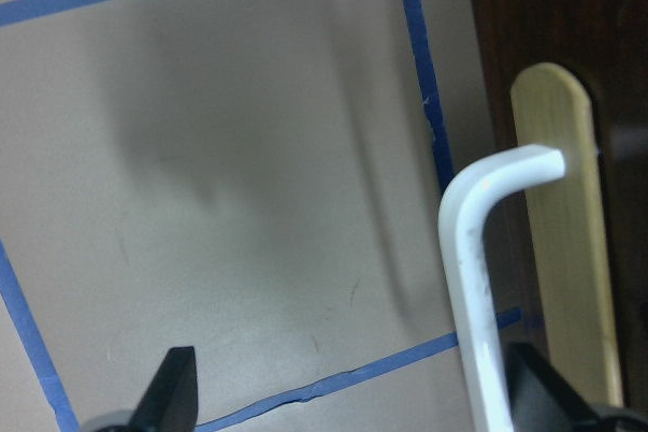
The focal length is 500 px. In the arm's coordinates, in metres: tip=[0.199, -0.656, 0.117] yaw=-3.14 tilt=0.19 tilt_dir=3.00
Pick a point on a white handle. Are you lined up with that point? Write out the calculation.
White handle: at (476, 271)
Where the gripper would land: (291, 250)
Offset right in the image ~ 0.046 m
Offset up in the image ~ 0.024 m (measured parallel to the ground, though from here the point appears below the landing spot)
Image right, in the arm's axes = (cos(yaw), sin(yaw)) = (cos(-3.14), sin(-3.14)) = (-1.000, -0.002)
Image up, in the arm's axes = (-sin(yaw), cos(yaw)) = (0.002, -1.000)
Move = offset right * image right + offset up * image up = 0.046 * (-1.000, -0.002) + 0.024 * (0.002, -1.000) = (-0.046, -0.024) m
Goal = tip + move = (0.199, -0.656) + (-0.046, -0.024) = (0.153, -0.680) m
Length of the move = sqrt((-0.046)**2 + (-0.024)**2) = 0.052 m
Lined up (within 0.02 m)? 0.052 >= 0.02, so no
